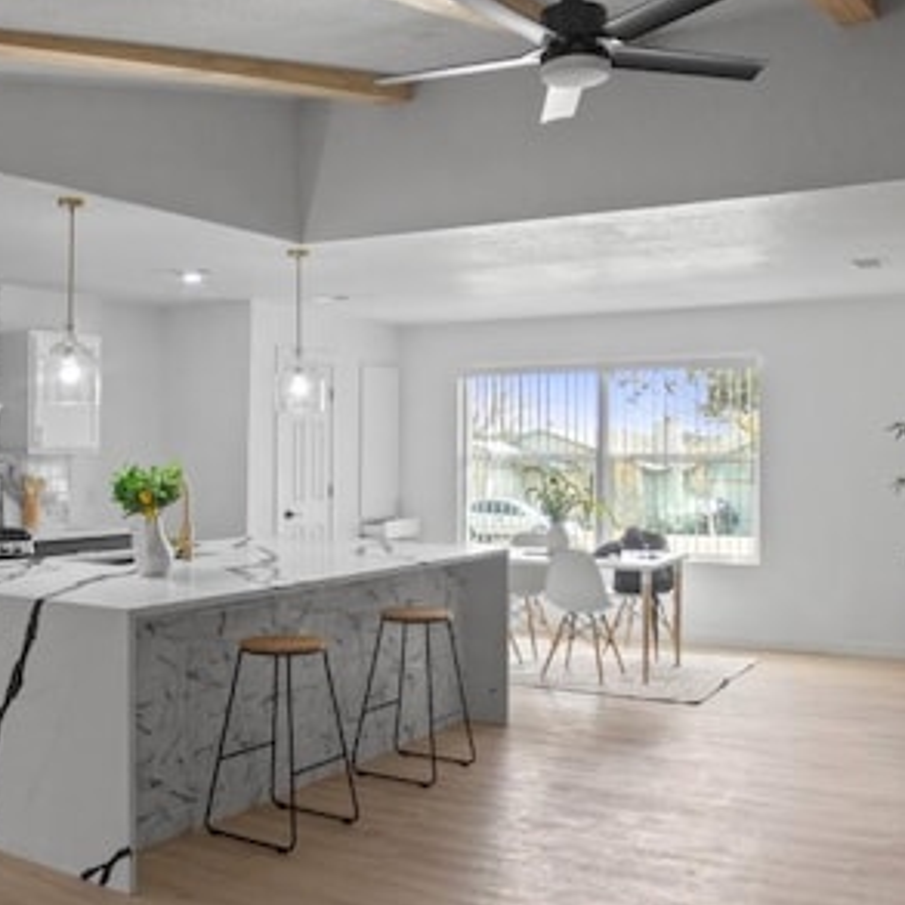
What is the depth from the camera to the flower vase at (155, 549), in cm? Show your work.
Edges: (153, 513), (155, 577)
True size across the line of sight ≈ 24.8 cm
Size in the image = √((155 − 153)² + (577 − 513)²) = 64 px
Focal length ≈ 1210 px
Distance = focal length × true size / size in the image = 1210 × 24.8 / 64 = 468.9 cm
